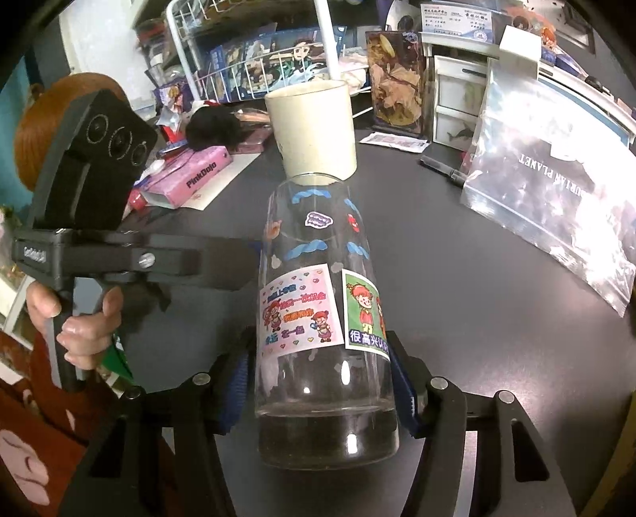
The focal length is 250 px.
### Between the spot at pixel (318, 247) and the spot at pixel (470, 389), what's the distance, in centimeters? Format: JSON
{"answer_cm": 11.3}

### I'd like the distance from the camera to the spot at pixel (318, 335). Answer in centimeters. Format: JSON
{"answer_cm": 8.3}

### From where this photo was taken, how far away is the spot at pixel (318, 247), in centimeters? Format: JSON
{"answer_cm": 10.3}

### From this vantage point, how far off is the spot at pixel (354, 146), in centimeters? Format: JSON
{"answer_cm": 22.1}

